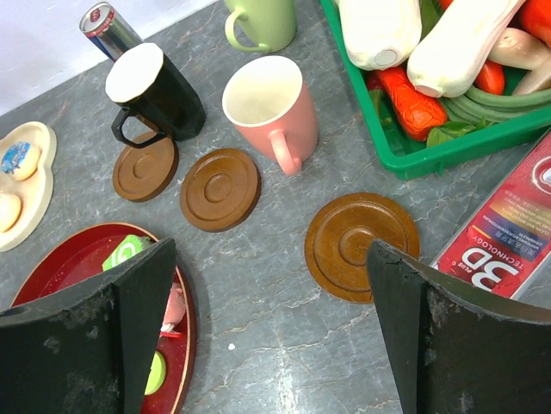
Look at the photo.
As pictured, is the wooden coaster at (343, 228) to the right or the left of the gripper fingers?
right
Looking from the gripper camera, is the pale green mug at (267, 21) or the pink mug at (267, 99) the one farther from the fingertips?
pale green mug
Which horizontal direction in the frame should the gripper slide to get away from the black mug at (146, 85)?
right
